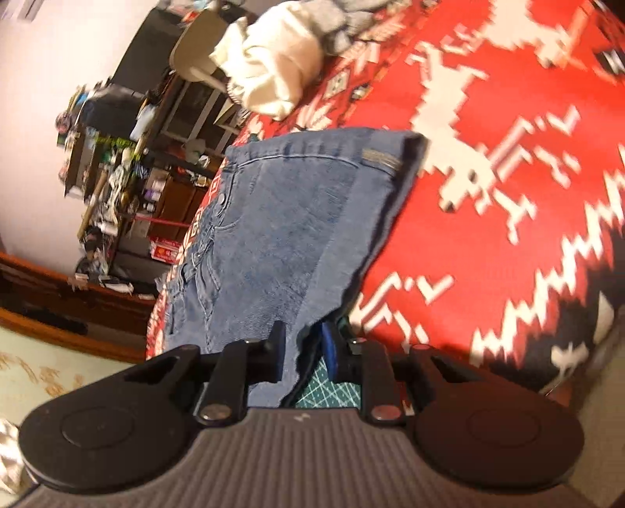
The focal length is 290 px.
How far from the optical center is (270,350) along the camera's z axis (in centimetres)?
9.6

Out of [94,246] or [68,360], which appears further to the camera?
[94,246]

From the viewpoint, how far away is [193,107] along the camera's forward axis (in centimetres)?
163.4

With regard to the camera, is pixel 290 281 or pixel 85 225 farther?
pixel 85 225

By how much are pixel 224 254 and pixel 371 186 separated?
8.65 inches

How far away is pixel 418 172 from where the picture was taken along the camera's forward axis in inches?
6.10

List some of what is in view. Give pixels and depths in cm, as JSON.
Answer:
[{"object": "hem", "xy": [301, 354], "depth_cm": 17.9}]

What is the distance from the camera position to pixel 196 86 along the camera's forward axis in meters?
1.551

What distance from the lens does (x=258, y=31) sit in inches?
10.04

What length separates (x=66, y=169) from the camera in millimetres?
1564

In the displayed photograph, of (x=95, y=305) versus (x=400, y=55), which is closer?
(x=400, y=55)

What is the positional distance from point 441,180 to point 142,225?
209.1 cm

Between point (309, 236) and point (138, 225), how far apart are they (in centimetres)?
200.7

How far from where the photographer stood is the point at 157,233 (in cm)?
190.3

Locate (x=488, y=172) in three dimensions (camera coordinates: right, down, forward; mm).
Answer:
(92, -43, 118)

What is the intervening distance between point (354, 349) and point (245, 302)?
0.175m

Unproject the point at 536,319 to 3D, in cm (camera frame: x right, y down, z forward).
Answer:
(9.3, 2.4, 8.5)

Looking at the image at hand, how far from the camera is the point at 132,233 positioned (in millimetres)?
1861
